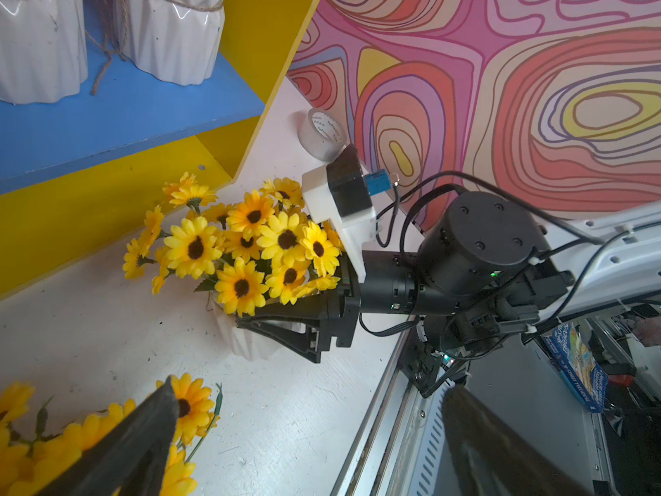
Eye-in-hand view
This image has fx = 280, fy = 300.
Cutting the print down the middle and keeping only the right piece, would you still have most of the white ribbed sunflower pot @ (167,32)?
no

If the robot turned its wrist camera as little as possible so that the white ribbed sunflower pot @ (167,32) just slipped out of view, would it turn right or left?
right

